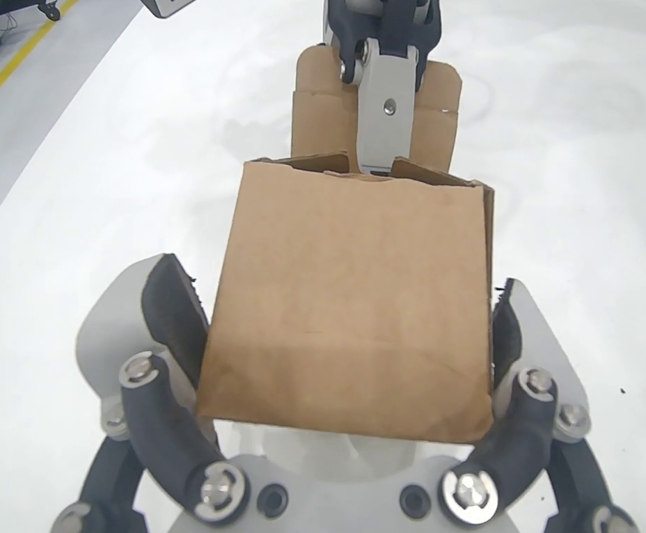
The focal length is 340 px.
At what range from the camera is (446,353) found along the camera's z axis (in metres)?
0.091

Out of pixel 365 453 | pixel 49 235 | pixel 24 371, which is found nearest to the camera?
pixel 365 453

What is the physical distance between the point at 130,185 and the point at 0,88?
2067 millimetres

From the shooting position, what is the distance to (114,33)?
1652 millimetres

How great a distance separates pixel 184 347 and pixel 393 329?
0.062 meters

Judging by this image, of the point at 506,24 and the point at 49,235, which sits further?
the point at 506,24

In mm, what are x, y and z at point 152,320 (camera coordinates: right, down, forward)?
(-46, 14, 92)

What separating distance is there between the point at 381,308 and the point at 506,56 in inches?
12.72

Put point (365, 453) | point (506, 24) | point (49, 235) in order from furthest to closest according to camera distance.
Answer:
point (506, 24) > point (49, 235) > point (365, 453)

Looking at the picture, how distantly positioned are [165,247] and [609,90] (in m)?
0.379

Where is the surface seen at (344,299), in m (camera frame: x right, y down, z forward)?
(0.006, 0.010, 0.100)

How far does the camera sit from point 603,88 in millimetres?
261

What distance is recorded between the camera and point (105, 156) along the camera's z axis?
26.3 centimetres

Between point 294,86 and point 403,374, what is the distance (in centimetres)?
27.1

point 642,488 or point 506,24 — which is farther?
point 506,24

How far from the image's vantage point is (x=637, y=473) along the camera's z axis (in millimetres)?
132

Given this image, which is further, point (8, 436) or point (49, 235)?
point (49, 235)

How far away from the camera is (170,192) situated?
0.239 meters

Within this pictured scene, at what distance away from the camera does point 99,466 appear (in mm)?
77

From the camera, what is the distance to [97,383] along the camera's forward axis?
0.087 m

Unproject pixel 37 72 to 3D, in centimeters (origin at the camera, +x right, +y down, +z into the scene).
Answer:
(-136.3, -92.7, 157.5)

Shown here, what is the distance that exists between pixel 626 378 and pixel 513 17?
36.6 cm

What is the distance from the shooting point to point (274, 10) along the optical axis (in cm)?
35.1
